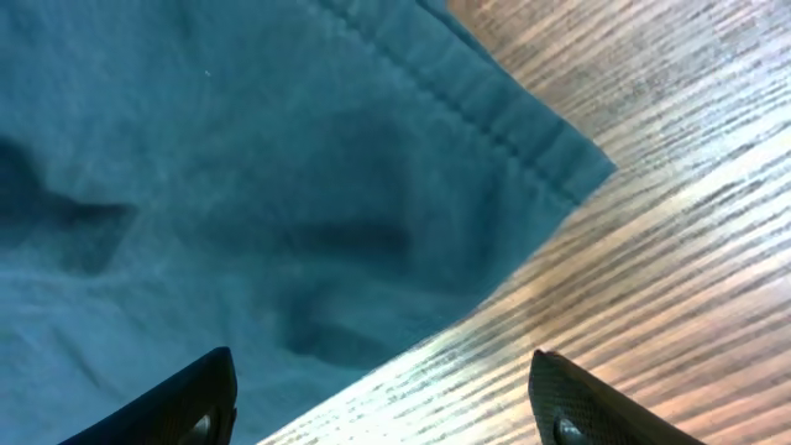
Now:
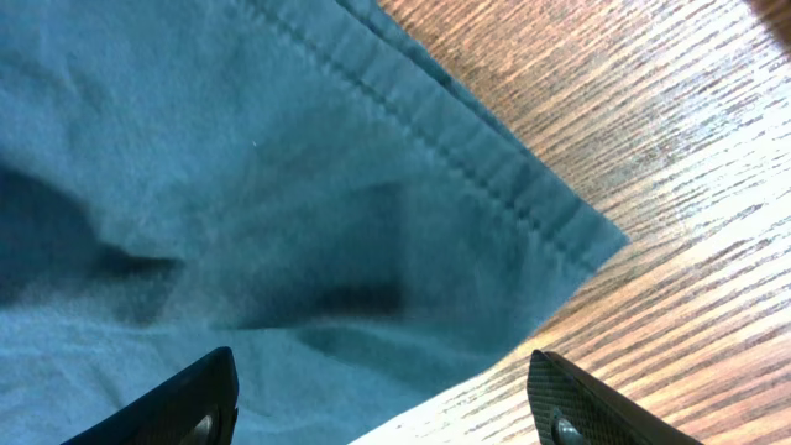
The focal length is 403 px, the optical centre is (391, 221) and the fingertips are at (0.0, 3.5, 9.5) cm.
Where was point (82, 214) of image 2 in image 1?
[24, 161]
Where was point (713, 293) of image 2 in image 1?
[700, 240]
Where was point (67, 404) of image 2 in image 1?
[29, 369]
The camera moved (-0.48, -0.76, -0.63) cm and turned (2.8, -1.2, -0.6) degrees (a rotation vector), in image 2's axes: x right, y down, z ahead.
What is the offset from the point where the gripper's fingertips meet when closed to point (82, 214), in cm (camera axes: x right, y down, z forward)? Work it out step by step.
Same point in image 1: (24, 161)
Lens distortion: small
Corrected for the turn = (24, 161) rotated by (-2.8, 1.2, 0.6) degrees = (42, 178)
Disparity in x = 42 − 82 = -40 px
Pixels from centre = 42 − 391 = -349 px
Depth = (focal length × move right − pixels from centre × move ahead) / disparity = (403 × (-0.48) − (-349) × (-0.63)) / (-40) = (-193.44 − 219.87) / (-40) = -413.31 / (-40) = 10.3 cm
Right of the camera = (x − centre x) × depth / focal length = (82 − 391) × 10.3 / 403 = -7.9 cm
Down from the camera = (y − centre y) × depth / focal length = (214 − 221) × 10.3 / 403 = -0.2 cm
Offset = (right, down, depth) − fingertips = (-7.9, -0.2, 10.3) − (0.0, 3.5, 9.5) = (-7.9, -3.7, 0.8) cm
Would closing now pinch that exact spot? no
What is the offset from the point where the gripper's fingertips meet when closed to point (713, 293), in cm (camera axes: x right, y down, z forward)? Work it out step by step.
Same point in image 1: (700, 240)
Lens distortion: small
Corrected for the turn = (700, 240) rotated by (-2.8, 1.2, 0.6) degrees = (714, 264)
Disparity in y = 264 − 293 = -29 px
Pixels from centre = 264 − 221 = 43 px
Depth = (focal length × move down − pixels from centre × move ahead) / disparity = (403 × (-0.76) − 43 × (-0.63)) / (-29) = (-306.28 − (-27.09)) / (-29) = -279.19 / (-29) = 9.6 cm
Right of the camera = (x − centre x) × depth / focal length = (713 − 391) × 9.6 / 403 = 7.7 cm
Down from the camera = (y − centre y) × depth / focal length = (293 − 221) × 9.6 / 403 = 1.7 cm
Offset = (right, down, depth) − fingertips = (7.7, 1.7, 9.6) − (0.0, 3.5, 9.5) = (7.7, -1.8, 0.1) cm
Would closing now pinch that exact spot? no
